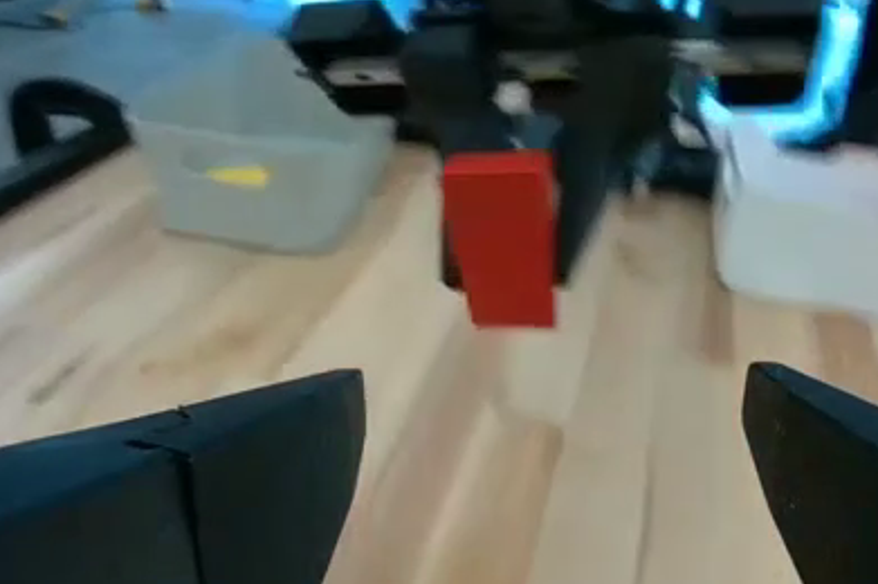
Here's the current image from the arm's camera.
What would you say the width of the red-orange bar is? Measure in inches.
Somewhere near 1.2 in.
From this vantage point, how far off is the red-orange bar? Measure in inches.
Maybe 8.2 in.
